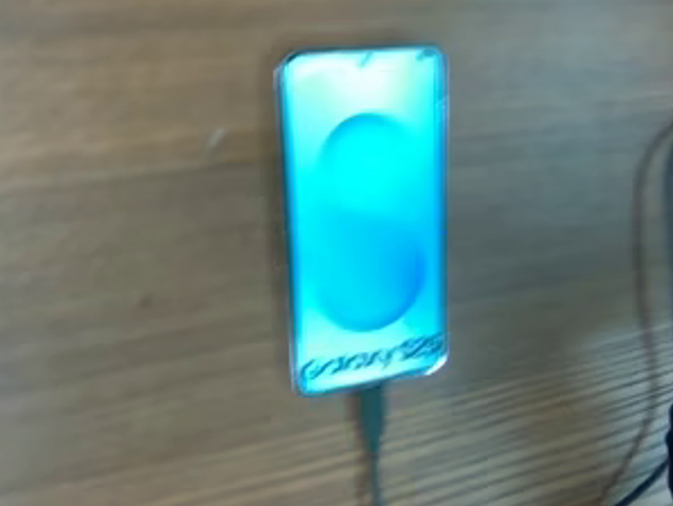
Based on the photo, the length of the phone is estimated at fourteen centimetres.
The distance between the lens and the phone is thirty centimetres.
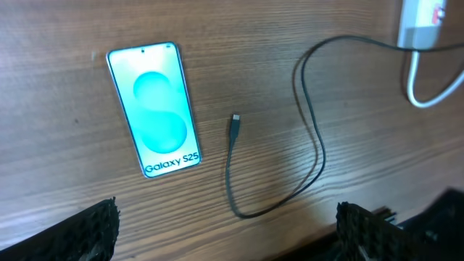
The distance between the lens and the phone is twenty-four centimetres.
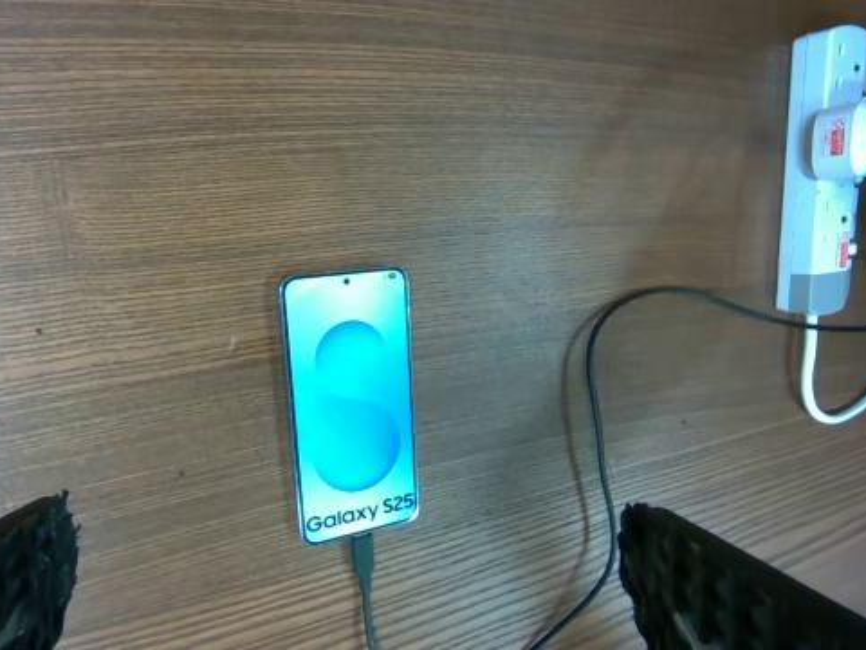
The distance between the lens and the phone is thirty centimetres.
